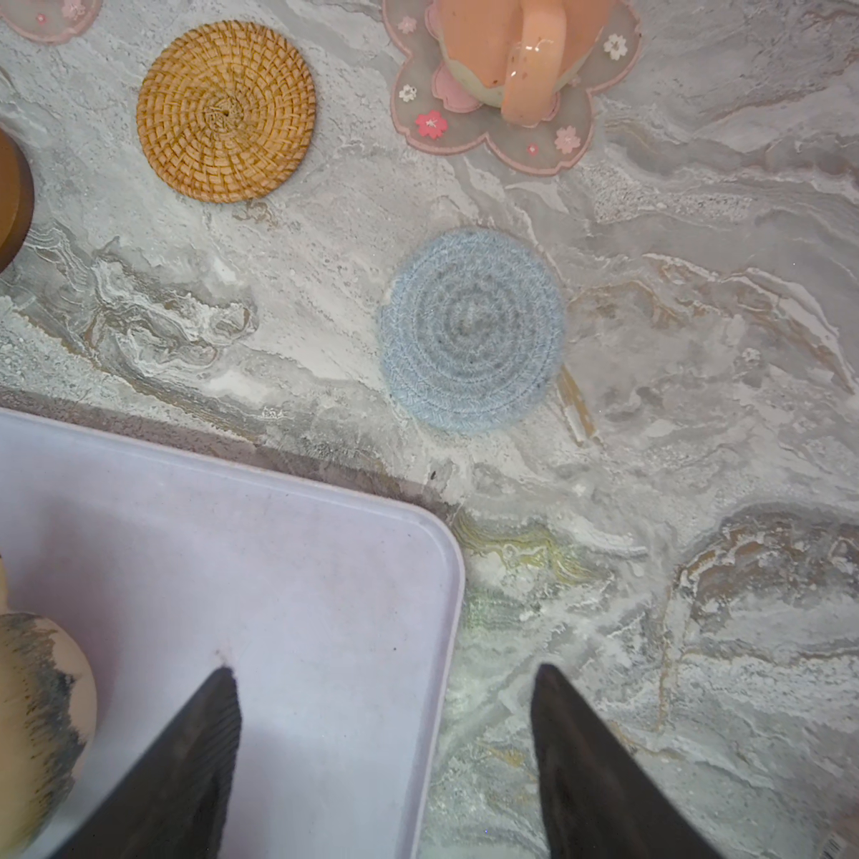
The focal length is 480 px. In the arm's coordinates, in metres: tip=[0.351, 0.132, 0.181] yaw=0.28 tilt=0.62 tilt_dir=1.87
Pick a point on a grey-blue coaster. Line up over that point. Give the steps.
Grey-blue coaster: at (470, 323)
Going straight down, the gripper lands at: (383, 576)
Gap right in the image ≈ 0.047 m
Gap up in the image ≈ 0.129 m
Image right, in the arm's axes = (cos(yaw), sin(yaw)) = (cos(0.28), sin(0.28)) = (0.961, 0.276)
Image up, in the arm's axes = (-sin(yaw), cos(yaw)) = (-0.276, 0.961)
Move = gap right × image right + gap up × image up = 0.047 × (0.961, 0.276) + 0.129 × (-0.276, 0.961) = (0.010, 0.137) m
Target = tip + move = (0.351, 0.132) + (0.010, 0.137) = (0.361, 0.269) m
Distance to move = √(0.010² + 0.137²) = 0.137 m
Lined up to begin with (within 0.02 m)? 0.137 ≥ 0.02, so no
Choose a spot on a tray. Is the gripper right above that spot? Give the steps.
Tray: at (193, 562)
Going straight down, the gripper lands at: (383, 576)
Gap right in the image ≈ -0.104 m
Gap up in the image ≈ 0.005 m
Image right, in the arm's axes = (cos(yaw), sin(yaw)) = (cos(0.28), sin(0.28)) = (0.961, 0.276)
Image up, in the arm's axes = (-sin(yaw), cos(yaw)) = (-0.276, 0.961)
Move = gap right × image right + gap up × image up = -0.104 × (0.961, 0.276) + 0.005 × (-0.276, 0.961) = (-0.101, -0.024) m
Target = tip + move = (0.351, 0.132) + (-0.101, -0.024) = (0.250, 0.108) m
Distance to move = √((-0.101)² + (-0.024)²) = 0.104 m
Lined up (within 0.02 m)? 0.104 ≥ 0.02, so no
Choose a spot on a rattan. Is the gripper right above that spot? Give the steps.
Rattan: at (227, 96)
Going straight down, the gripper lands at: (383, 576)
Gap right in the image ≈ -0.096 m
Gap up in the image ≈ 0.257 m
Image right, in the arm's axes = (cos(yaw), sin(yaw)) = (cos(0.28), sin(0.28)) = (0.961, 0.276)
Image up, in the arm's axes = (-sin(yaw), cos(yaw)) = (-0.276, 0.961)
Move = gap right × image right + gap up × image up = -0.096 × (0.961, 0.276) + 0.257 × (-0.276, 0.961) = (-0.163, 0.220) m
Target = tip + move = (0.351, 0.132) + (-0.163, 0.220) = (0.188, 0.352) m
Distance to move = √((-0.163)² + 0.220²) = 0.274 m
Lined up (within 0.02 m)? 0.274 ≥ 0.02, so no
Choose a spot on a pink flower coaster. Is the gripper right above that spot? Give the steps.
Pink flower coaster: at (442, 120)
Going straight down, the gripper lands at: (383, 576)
Gap right in the image ≈ 0.032 m
Gap up in the image ≈ 0.245 m
Image right, in the arm's axes = (cos(yaw), sin(yaw)) = (cos(0.28), sin(0.28)) = (0.961, 0.276)
Image up, in the arm's axes = (-sin(yaw), cos(yaw)) = (-0.276, 0.961)
Move = gap right × image right + gap up × image up = 0.032 × (0.961, 0.276) + 0.245 × (-0.276, 0.961) = (-0.037, 0.244) m
Target = tip + move = (0.351, 0.132) + (-0.037, 0.244) = (0.314, 0.376) m
Distance to move = √((-0.037)² + 0.244²) = 0.247 m
Lined up (within 0.02 m)? 0.247 ≥ 0.02, so no
